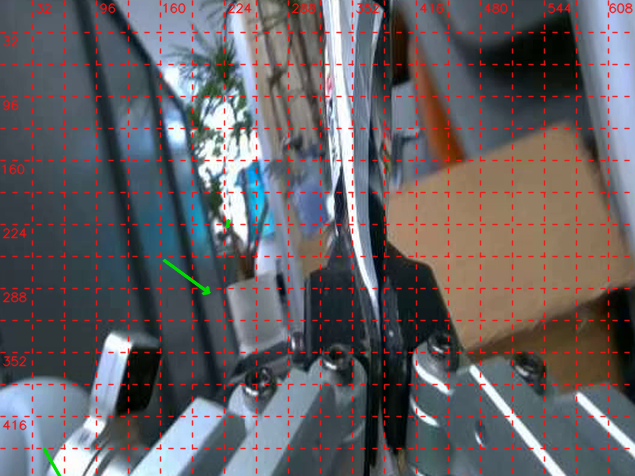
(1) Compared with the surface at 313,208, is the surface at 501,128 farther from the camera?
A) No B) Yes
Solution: A) No
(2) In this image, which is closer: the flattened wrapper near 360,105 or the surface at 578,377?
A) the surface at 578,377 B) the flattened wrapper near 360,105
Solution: B) the flattened wrapper near 360,105
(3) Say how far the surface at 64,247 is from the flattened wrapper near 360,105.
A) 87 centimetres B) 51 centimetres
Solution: A) 87 centimetres
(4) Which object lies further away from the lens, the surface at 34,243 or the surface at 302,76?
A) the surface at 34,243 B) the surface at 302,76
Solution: B) the surface at 302,76
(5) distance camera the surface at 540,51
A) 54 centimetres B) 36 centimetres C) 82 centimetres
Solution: C) 82 centimetres
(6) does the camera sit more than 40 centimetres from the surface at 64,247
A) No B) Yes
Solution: B) Yes
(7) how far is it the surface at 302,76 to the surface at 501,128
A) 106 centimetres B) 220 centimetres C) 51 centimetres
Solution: A) 106 centimetres
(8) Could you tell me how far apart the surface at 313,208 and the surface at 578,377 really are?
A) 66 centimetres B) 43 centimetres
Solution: A) 66 centimetres
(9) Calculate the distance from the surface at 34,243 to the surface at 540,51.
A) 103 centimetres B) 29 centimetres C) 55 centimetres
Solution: A) 103 centimetres
